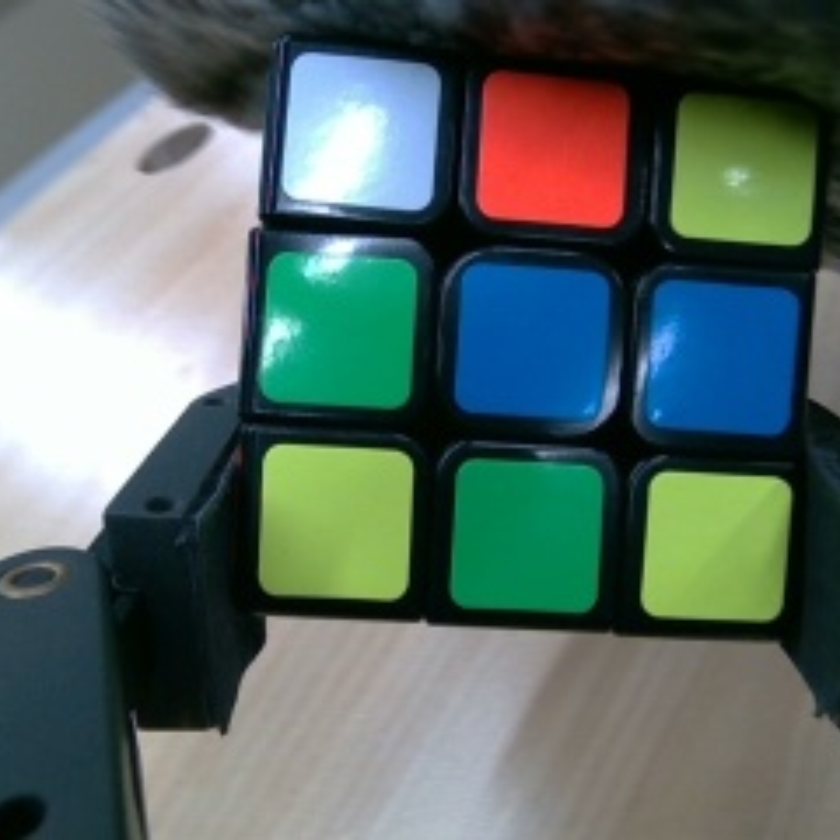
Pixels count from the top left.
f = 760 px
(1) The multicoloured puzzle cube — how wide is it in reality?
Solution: I'd say 61 mm.
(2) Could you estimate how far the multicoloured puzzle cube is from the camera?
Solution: I'd say 83 mm.
